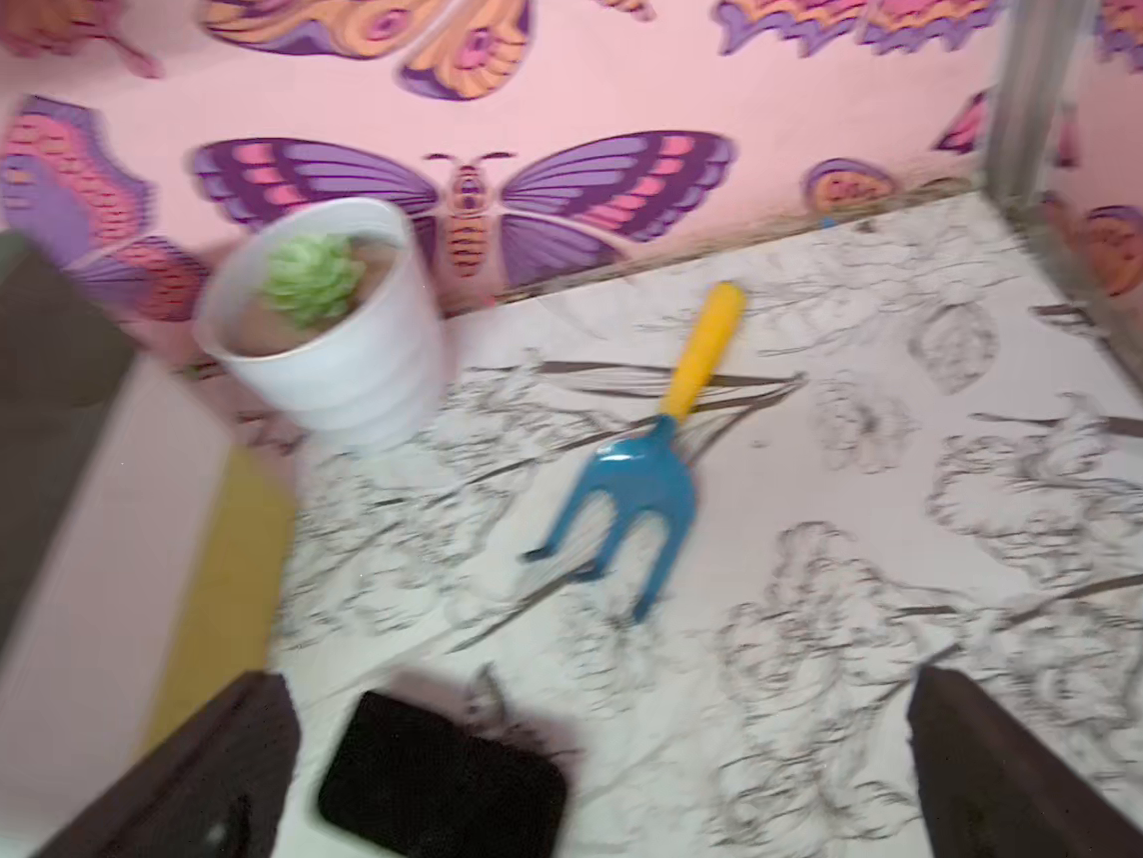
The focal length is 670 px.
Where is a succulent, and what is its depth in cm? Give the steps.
Pixel: (311, 283)
Endpoints: (265, 281), (359, 281)
Size in the image = 359 - 265 = 94 px
Physical size ≈ 5.3 cm
Depth = focal length * physical size / size in the image = 670 * 5.3 / 94 = 37.8 cm
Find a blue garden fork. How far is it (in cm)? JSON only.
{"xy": [637, 471], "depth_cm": 38.3}
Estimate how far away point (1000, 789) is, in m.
0.077
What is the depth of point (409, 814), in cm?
28.8
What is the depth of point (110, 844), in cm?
6.5
